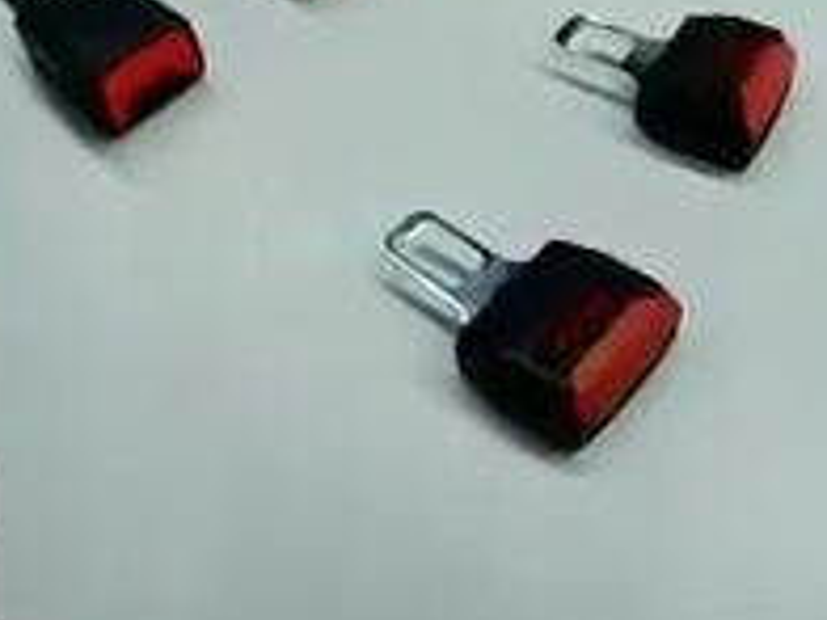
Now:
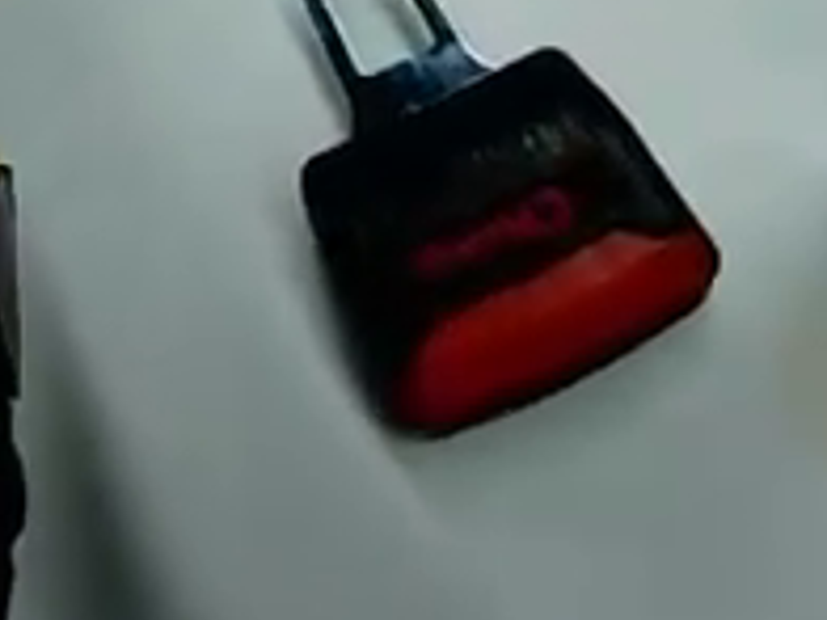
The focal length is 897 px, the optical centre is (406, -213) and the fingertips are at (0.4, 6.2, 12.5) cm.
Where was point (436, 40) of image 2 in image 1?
[484, 258]
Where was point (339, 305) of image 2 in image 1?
[497, 406]
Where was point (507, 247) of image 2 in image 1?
[590, 323]
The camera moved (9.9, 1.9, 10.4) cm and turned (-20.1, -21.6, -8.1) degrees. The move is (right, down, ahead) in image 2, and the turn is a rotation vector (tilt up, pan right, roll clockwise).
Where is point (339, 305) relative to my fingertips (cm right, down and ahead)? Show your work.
In image 1: (497, 406)
Lens distortion: large, but it mostly cancels out here
With the camera's turn undone = (497, 406) rotated by (20.1, 21.6, 8.1) degrees = (760, 79)
Disparity in x = 760 - 339 = 421 px
Pixels from centre = 760 - 406 = 354 px
Depth = (focal length * move right - pixels from centre * move ahead) / disparity = (897 * 9.9 - 354 * 10.4) / 421 = (8880.3 - 3681.6) / 421 = 5198.7 / 421 = 12.3 cm
Right of the camera: about -1.1 cm
Down from the camera: about 8.1 cm
Offset = (right, down, depth) - fingertips = (-1.1, 8.1, 12.3) - (0.4, 6.2, 12.5) = (-1.5, 1.9, -0.2) cm
Between the fingers? no
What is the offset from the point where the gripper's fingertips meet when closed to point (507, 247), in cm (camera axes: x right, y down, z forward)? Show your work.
In image 1: (590, 323)
Lens distortion: large, but it mostly cancels out here
With the camera's turn undone = (590, 323) rotated by (20.1, 21.6, 8.1) degrees = (874, 41)
Disparity in x = 874 - 507 = 367 px
Pixels from centre = 874 - 406 = 468 px
Depth = (focal length * move right - pixels from centre * move ahead) / disparity = (897 * 9.9 - 468 * 10.4) / 367 = (8880.3 - 4867.2) / 367 = 4013.1 / 367 = 10.9 cm
Right of the camera: about 1.4 cm
Down from the camera: about 6.2 cm
Offset = (right, down, depth) - fingertips = (1.4, 6.2, 10.9) - (0.4, 6.2, 12.5) = (1.0, 0.0, -1.6) cm
Between the fingers? yes
